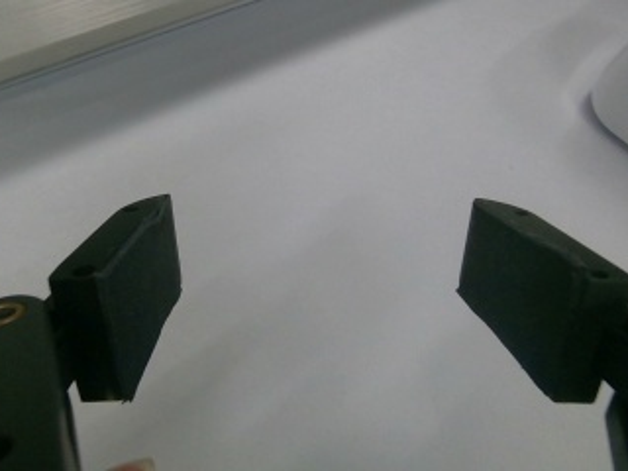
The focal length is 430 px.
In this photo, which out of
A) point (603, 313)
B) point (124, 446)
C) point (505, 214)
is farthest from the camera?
point (124, 446)

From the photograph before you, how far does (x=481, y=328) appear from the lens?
0.167 meters

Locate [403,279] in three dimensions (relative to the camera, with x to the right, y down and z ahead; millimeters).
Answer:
(35, 17, 171)

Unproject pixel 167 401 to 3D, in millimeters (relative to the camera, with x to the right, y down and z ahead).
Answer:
(-47, 53, 134)

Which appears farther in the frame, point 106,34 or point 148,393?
point 106,34

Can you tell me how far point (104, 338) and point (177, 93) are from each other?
0.498ft

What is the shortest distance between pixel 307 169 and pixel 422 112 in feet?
0.236

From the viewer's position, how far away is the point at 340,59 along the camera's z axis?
224mm

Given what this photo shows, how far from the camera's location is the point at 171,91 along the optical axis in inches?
7.68

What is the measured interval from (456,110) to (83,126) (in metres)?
0.178

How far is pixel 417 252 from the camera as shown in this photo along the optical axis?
0.178 m

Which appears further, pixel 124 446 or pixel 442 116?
pixel 442 116

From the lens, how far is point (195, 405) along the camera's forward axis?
0.135m

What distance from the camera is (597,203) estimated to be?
0.688 ft

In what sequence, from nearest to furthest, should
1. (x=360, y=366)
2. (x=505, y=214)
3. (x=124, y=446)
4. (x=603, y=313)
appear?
(x=603, y=313) < (x=505, y=214) < (x=124, y=446) < (x=360, y=366)

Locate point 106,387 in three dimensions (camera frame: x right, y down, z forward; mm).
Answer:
(-38, 28, 76)

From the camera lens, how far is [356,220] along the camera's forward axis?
0.591ft

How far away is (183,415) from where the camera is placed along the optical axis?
0.437 ft

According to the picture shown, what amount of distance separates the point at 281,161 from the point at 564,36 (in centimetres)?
20.3

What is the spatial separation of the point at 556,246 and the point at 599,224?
0.488 feet

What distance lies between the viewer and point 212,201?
17.2cm

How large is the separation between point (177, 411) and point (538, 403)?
0.127 meters

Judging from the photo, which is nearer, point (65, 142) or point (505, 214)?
point (505, 214)
